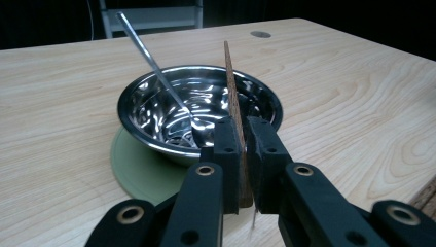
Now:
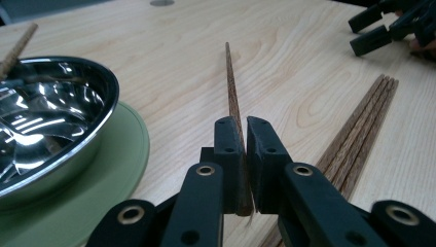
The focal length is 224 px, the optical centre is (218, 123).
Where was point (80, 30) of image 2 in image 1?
[200, 46]
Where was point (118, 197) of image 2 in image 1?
hidden
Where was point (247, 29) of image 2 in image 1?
[341, 70]
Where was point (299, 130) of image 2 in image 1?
[406, 165]
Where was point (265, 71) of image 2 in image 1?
[365, 109]
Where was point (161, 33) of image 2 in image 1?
[266, 60]
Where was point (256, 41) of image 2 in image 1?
[352, 82]
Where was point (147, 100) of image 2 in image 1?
hidden
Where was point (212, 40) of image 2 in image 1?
[311, 74]
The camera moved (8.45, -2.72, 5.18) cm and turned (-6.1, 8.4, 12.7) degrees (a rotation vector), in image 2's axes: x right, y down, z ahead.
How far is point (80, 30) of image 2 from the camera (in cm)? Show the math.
In image 1: (200, 46)
Lens distortion: small
Corrected for the turn = (200, 46) rotated by (6.1, -8.4, -12.7) degrees = (144, 26)
Shift in x = 144 - 80 = 64 px
Pixels from centre = 144 - 218 = -74 px
Depth = (focal length × move right - pixels from centre × move ahead) / shift = (224 × 8.45 - (-74) × 5.18) / 64 = (1892.8 - (-383.32)) / 64 = 2276.12 / 64 = 35.6 cm
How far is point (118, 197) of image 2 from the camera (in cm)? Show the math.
In image 1: hidden, so can't triangulate
Estimated depth ≈ 14.6 cm
